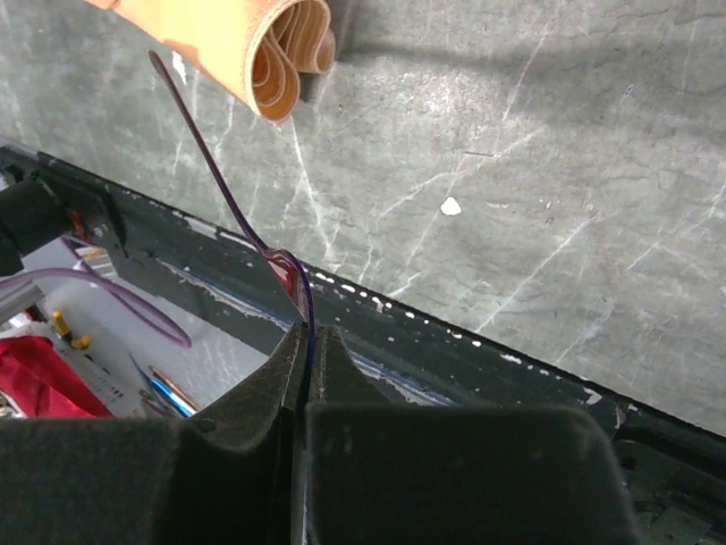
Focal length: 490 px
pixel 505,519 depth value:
30 mm
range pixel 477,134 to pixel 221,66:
107 mm
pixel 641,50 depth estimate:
156 mm
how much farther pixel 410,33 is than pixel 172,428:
160 mm
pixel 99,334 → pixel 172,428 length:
759 mm
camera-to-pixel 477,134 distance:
202 mm
